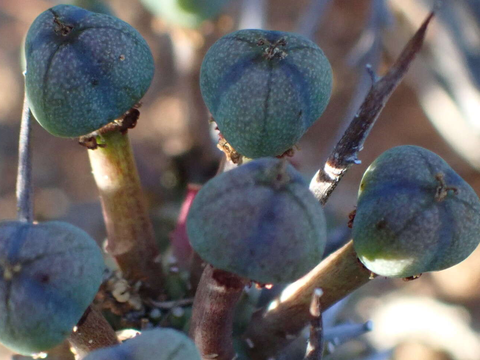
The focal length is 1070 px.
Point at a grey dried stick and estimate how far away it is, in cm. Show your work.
Pixel: (364, 119)
Opposite edges: (316, 197), (432, 12)
Apparent size = sqrt((432 - 316)^2 + (197 - 12)^2) = 218 px
True size: about 1.1 cm
Depth = focal length * true size / apparent size = 1070 * 1.1 / 218 = 5.4 cm
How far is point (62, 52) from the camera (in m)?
0.054
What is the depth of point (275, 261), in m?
0.048
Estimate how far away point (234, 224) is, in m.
0.048
